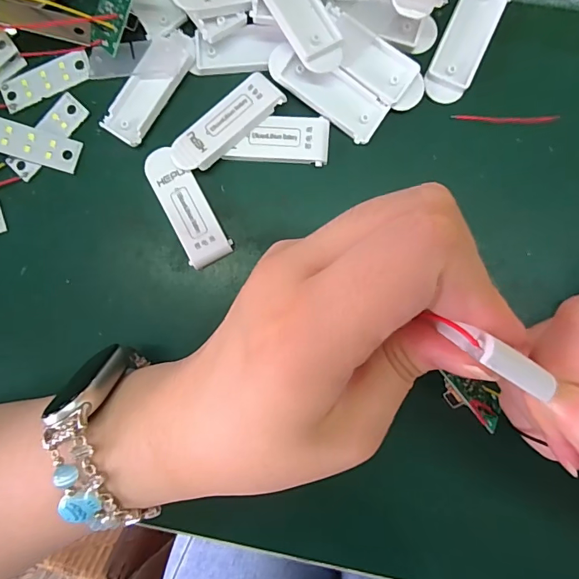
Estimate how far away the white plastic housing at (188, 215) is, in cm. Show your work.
Endpoints: (153, 150), (215, 262)
True span ≈ 5.9 cm
Span in the image = sqrt((215 - 153)^2 + (262 - 150)^2) = 128 px
Focal length ≈ 420 px
Depth = focal length * true span / span in the image = 420 * 5.9 / 128 = 19.4 cm
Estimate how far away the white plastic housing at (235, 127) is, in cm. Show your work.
Endpoints: (177, 166), (273, 84)
True span ≈ 5.8 cm
Span in the image = sqrt((273 - 177)^2 + (166 - 84)^2) = 126 px
Depth = focal length * true span / span in the image = 420 * 5.8 / 126 = 19.3 cm
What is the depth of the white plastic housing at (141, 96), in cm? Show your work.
Endpoints: (185, 35), (116, 138)
True span ≈ 5.8 cm
Span in the image = sqrt((185 - 116)^2 + (138 - 35)^2) = 124 px
Depth = focal length * true span / span in the image = 420 * 5.8 / 124 = 19.6 cm
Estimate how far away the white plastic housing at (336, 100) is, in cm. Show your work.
Endpoints: (274, 49), (377, 129)
True span ≈ 5.9 cm
Span in the image = sqrt((377 - 274)^2 + (129 - 49)^2) = 130 px
Depth = focal length * true span / span in the image = 420 * 5.9 / 130 = 19.1 cm
